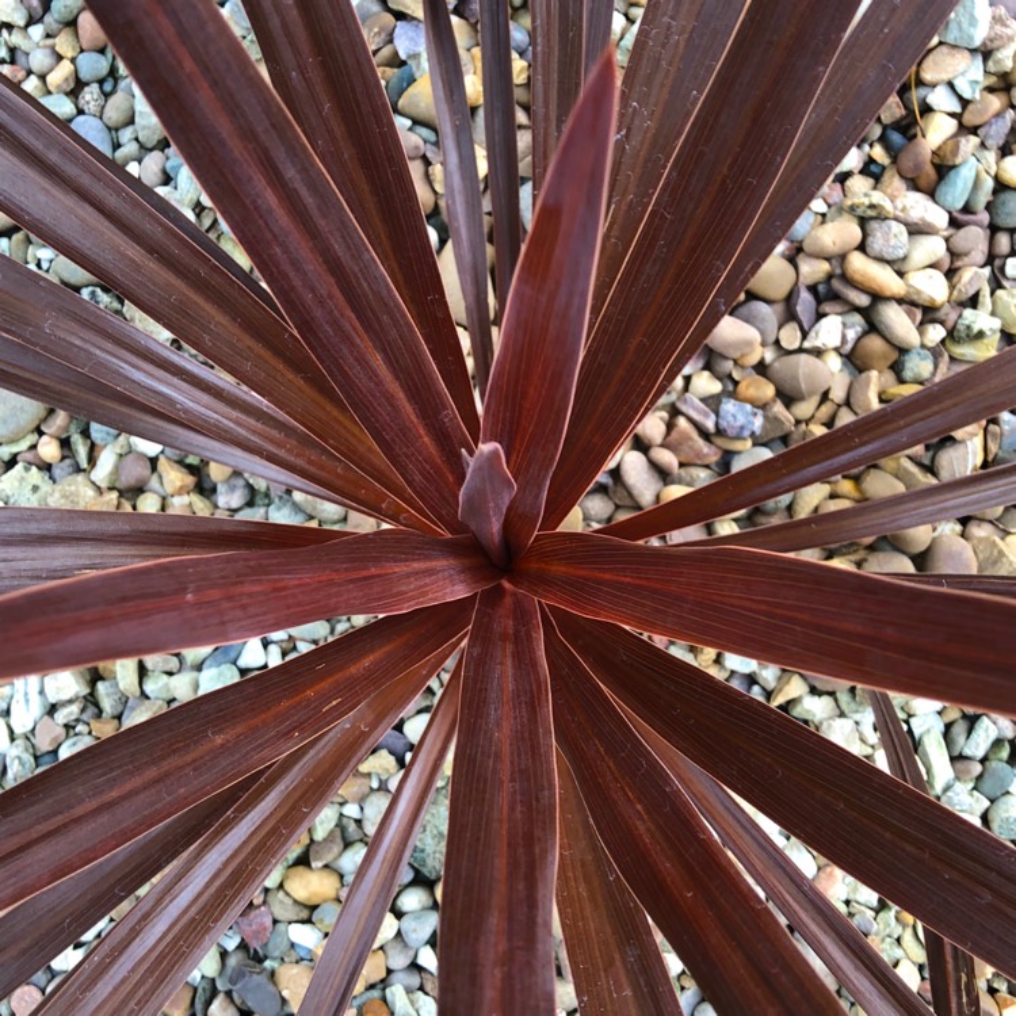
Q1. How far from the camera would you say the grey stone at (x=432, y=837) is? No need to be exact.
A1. 67 cm

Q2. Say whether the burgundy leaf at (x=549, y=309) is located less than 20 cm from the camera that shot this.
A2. nope

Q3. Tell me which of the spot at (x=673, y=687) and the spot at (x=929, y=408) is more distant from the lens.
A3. the spot at (x=929, y=408)

